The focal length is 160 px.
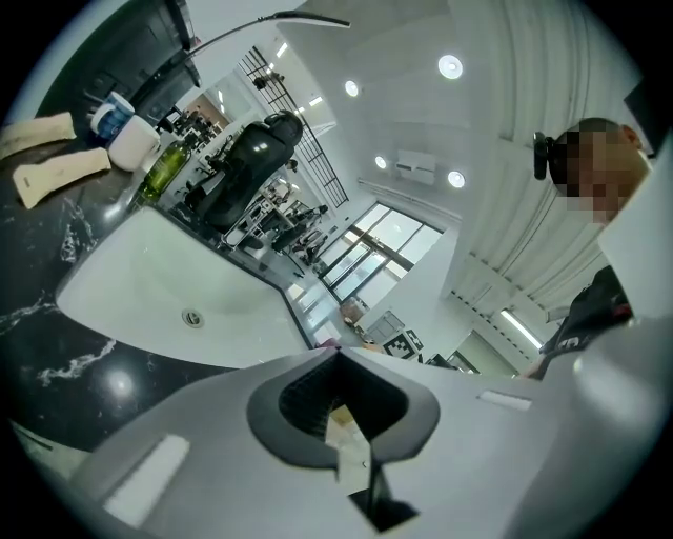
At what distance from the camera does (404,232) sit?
5.467 metres

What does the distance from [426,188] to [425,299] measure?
12.178ft

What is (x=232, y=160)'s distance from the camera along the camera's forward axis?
29.35 inches

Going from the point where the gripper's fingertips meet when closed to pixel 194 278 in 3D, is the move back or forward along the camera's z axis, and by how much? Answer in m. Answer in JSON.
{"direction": "forward", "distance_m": 0.211}

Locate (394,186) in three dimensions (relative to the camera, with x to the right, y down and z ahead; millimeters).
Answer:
(2224, -3102, 5397)

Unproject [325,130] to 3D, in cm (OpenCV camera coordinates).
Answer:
(-35.6, -489.1, 453.3)

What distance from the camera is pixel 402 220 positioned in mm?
5727

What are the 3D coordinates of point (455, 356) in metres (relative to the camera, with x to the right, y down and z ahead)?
(2.936, 2.130, 3.061)

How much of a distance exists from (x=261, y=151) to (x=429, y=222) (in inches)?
226.80

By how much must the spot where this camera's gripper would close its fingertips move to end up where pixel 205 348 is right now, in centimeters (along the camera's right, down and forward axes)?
(-30.9, 13.2, 17.6)

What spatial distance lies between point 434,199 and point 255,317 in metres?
5.845

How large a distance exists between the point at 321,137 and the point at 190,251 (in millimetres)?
6318

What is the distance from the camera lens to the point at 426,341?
3317 mm

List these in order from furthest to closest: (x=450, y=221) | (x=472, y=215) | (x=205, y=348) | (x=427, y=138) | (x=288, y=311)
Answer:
(x=450, y=221), (x=427, y=138), (x=472, y=215), (x=288, y=311), (x=205, y=348)

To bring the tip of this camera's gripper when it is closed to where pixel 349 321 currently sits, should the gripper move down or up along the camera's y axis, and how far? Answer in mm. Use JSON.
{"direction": "down", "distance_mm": 1354}

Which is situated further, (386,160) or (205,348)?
(386,160)

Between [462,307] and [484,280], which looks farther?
[462,307]

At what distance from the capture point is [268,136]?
687 millimetres

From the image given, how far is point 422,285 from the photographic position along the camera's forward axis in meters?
3.978

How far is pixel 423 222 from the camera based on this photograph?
17.170 ft

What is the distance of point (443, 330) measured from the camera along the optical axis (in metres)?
3.295

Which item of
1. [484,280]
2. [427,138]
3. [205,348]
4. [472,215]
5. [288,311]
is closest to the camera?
[205,348]

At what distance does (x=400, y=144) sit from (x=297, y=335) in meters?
5.839

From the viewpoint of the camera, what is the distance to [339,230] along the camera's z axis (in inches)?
260.36

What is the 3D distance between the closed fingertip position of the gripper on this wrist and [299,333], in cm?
35.4

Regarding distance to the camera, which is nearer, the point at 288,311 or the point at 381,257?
the point at 288,311

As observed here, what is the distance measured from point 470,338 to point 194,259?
16.190ft
